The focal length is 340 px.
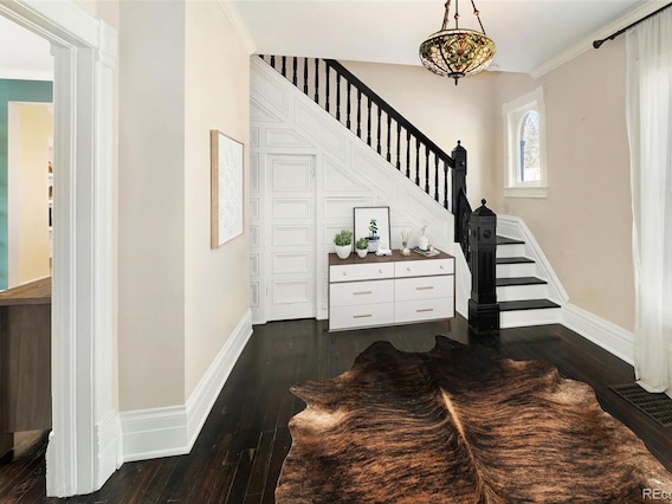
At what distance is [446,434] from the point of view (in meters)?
1.99

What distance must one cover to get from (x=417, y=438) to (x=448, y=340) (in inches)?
67.3

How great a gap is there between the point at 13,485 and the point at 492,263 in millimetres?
4065

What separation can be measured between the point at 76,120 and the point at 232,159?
1282 mm

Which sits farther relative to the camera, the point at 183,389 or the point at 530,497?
the point at 183,389

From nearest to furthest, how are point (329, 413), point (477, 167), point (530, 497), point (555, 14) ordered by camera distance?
point (530, 497) < point (329, 413) < point (555, 14) < point (477, 167)

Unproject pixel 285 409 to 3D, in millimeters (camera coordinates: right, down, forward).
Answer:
(-346, 1091, 2364)

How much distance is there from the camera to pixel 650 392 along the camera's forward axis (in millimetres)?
2540

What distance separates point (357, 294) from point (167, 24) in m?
2.70

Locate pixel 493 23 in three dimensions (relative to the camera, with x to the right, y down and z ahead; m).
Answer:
(1.40, -2.02, 3.00)

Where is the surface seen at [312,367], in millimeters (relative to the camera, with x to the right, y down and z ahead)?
(-199, 1002, 2970)

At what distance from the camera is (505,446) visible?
188 cm

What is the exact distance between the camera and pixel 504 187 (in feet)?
16.5

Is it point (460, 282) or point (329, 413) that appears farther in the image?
point (460, 282)

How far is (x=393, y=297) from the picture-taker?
3.73 m

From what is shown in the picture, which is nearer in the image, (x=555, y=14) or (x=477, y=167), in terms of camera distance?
(x=555, y=14)

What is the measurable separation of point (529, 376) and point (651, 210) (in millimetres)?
1612

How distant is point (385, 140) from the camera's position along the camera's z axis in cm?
519

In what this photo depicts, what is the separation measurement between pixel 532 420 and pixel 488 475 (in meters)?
0.66

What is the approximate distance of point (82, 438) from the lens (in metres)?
1.72

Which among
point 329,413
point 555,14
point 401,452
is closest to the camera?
point 401,452

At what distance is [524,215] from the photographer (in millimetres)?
4612

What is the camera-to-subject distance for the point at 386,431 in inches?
80.0
